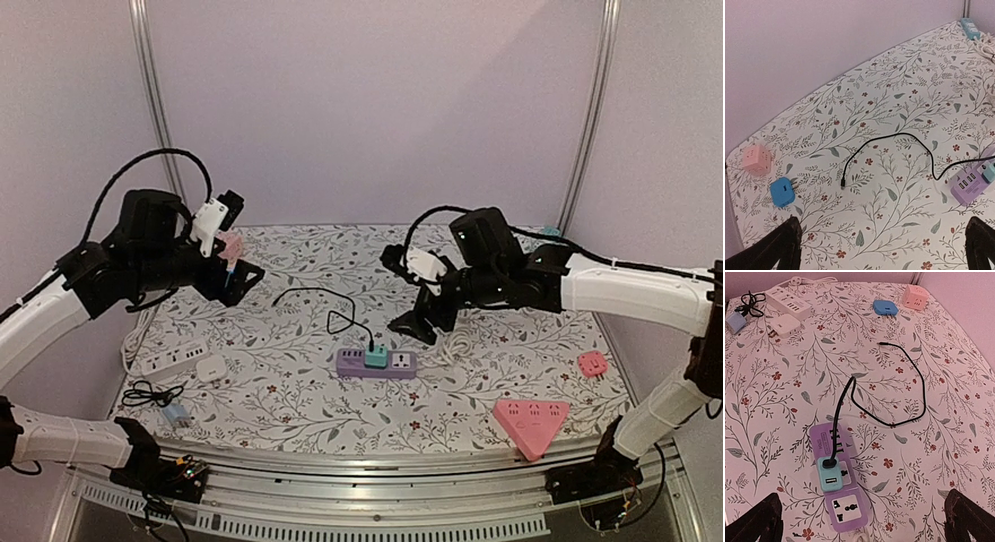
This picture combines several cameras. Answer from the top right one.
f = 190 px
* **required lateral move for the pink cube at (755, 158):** left
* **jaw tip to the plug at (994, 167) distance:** 10.9 in
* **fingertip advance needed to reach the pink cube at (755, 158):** 10.7 in
